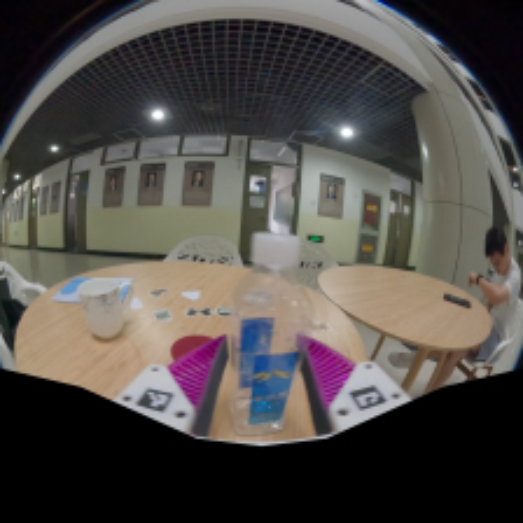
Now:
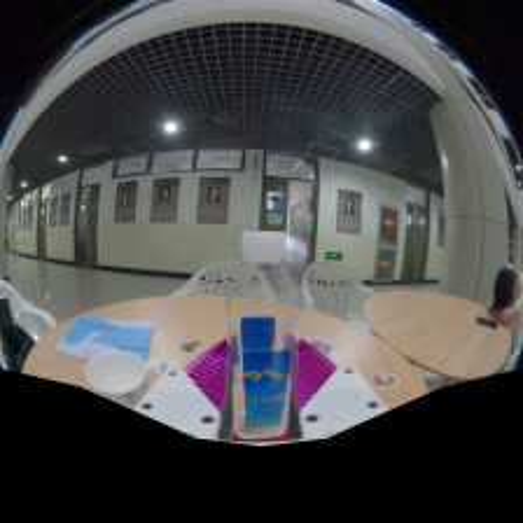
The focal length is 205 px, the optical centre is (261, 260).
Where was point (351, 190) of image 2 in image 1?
[334, 175]
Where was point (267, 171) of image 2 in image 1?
[251, 156]
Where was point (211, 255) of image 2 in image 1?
[193, 240]
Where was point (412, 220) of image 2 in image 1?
[396, 207]
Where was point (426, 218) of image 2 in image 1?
[410, 206]
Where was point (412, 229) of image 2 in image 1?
[395, 216]
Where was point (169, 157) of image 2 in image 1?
[156, 143]
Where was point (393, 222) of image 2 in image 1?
[376, 208]
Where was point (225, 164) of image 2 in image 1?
[210, 149]
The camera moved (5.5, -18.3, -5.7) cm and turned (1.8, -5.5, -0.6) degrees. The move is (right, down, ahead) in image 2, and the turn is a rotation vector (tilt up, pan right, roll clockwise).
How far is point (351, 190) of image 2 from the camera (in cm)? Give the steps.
In image 1: (334, 175)
Lens distortion: too large to triangulate
Depth by eye ≈ 401.0 cm
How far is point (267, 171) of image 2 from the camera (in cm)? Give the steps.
In image 1: (251, 156)
Lens distortion: too large to triangulate
Depth by eye ≈ 392.6 cm
